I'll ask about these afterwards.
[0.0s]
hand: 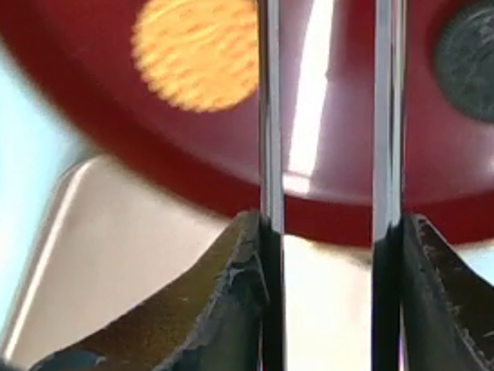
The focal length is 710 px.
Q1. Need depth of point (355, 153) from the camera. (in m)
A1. 0.260

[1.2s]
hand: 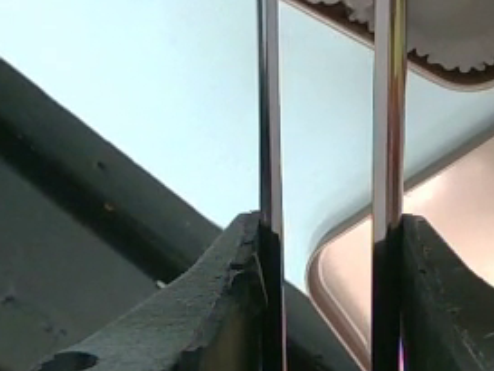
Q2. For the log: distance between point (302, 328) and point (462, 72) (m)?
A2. 0.155

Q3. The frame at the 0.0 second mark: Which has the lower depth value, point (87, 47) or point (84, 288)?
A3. point (87, 47)

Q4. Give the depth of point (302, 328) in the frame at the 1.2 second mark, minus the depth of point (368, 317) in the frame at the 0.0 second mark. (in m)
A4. 0.052

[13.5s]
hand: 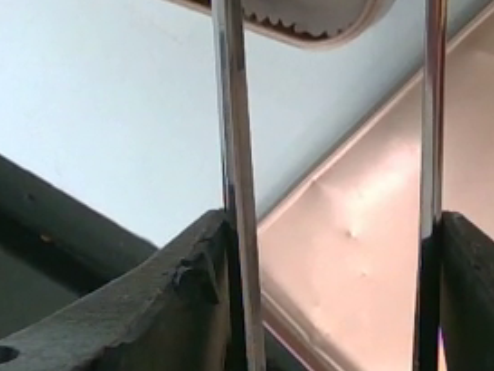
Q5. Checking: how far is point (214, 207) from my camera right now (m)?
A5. 0.315

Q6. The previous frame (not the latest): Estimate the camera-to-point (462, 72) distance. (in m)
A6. 0.239

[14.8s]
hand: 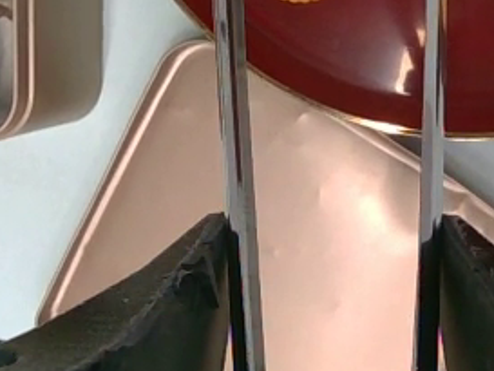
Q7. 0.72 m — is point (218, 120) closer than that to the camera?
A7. Yes.

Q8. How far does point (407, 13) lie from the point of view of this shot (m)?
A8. 0.282

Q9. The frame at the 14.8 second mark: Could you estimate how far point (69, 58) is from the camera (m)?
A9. 0.315

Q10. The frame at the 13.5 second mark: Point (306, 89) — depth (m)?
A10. 0.286

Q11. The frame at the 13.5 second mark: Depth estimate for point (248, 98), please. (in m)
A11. 0.294

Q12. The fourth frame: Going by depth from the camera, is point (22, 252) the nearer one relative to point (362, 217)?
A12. No.

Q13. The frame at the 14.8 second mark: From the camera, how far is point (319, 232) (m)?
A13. 0.320

